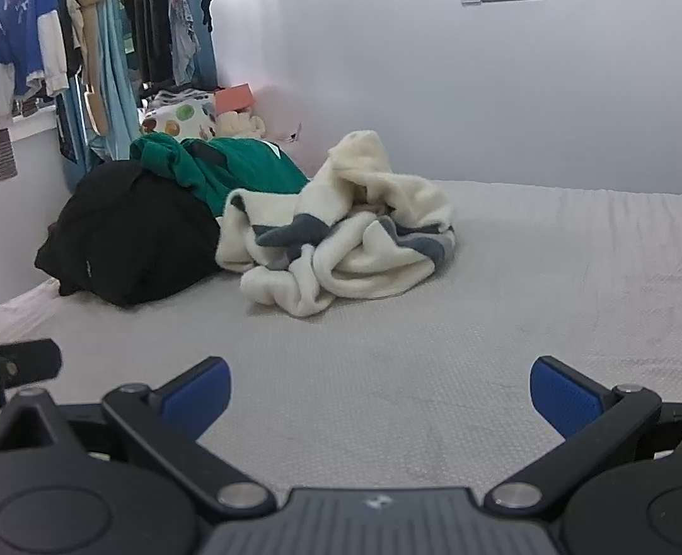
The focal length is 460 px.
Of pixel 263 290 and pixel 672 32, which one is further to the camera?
pixel 672 32

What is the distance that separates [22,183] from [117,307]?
171.7cm

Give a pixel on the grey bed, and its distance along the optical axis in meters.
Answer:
(562, 299), 0.555 meters

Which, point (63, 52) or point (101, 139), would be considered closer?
point (63, 52)

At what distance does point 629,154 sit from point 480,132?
1.995ft

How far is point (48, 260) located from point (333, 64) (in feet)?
5.143

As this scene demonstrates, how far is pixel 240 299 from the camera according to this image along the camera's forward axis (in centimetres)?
70.4

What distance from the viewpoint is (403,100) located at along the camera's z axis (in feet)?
6.109

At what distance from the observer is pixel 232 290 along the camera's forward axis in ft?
2.421

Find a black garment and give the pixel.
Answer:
(128, 243)

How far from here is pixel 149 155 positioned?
2.480 ft

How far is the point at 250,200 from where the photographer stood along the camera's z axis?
0.764 m

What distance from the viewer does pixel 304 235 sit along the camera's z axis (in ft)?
2.180

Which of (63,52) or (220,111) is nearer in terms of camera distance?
(63,52)

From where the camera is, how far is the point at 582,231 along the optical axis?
717 mm

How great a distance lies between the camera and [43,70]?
114.8cm

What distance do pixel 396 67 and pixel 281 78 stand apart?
0.600 m

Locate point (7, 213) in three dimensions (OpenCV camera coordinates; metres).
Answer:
(-1.617, -0.273, 1.825)

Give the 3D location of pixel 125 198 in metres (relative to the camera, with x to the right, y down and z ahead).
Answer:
(-0.371, -0.129, 0.733)
